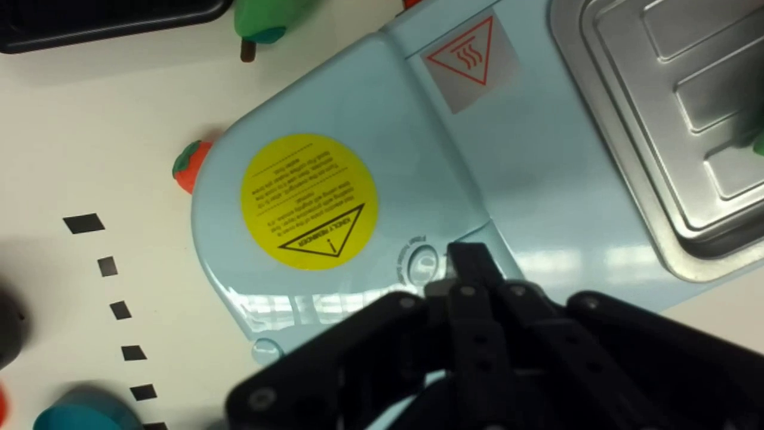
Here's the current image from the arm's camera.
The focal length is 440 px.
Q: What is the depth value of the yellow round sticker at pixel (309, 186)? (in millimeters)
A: 200 mm
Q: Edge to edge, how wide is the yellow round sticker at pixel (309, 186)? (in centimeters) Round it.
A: 6 cm
